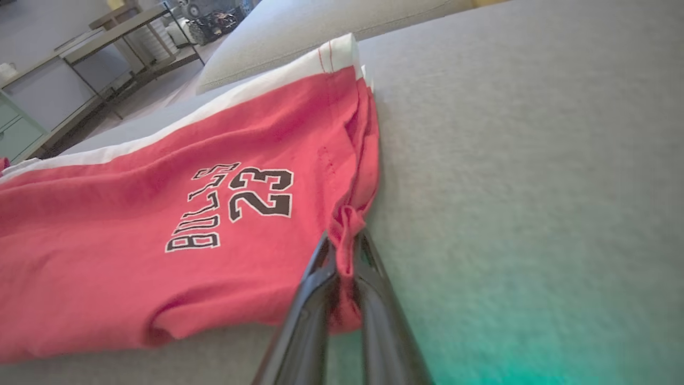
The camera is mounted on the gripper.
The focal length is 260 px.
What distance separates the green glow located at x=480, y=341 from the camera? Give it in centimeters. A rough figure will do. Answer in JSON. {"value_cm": 8}
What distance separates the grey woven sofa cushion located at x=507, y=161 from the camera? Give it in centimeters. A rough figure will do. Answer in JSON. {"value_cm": 11}
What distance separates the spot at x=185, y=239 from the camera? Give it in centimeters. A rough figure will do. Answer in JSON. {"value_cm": 12}
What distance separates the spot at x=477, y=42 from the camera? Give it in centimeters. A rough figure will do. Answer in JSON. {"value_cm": 18}
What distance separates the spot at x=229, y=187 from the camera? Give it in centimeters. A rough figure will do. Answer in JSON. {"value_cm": 14}
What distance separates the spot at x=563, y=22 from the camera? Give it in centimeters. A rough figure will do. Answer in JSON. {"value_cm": 17}
